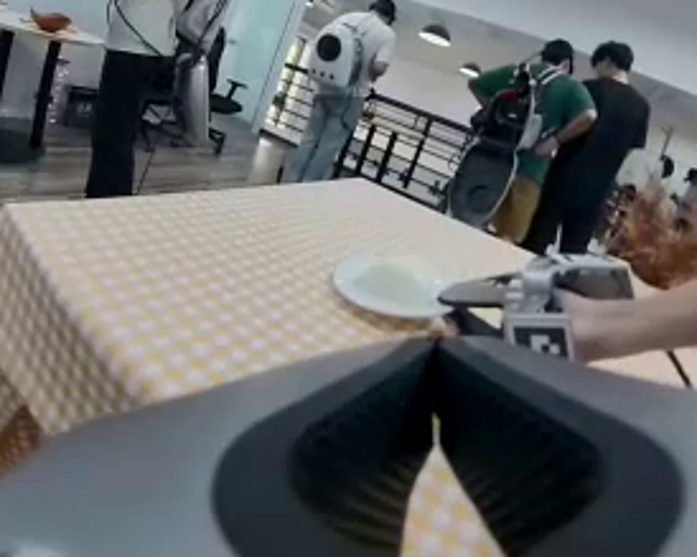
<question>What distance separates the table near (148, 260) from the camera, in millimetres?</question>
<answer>About 374 mm</answer>
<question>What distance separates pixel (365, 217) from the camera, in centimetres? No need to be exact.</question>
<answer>About 73 cm</answer>
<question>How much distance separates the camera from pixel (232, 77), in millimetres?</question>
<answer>About 3718 mm</answer>
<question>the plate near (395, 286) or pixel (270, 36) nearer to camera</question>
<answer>The plate near (395, 286)</answer>
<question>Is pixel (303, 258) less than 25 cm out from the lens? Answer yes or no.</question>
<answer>No</answer>
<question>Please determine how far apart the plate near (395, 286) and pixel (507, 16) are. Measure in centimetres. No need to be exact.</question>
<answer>About 391 cm</answer>
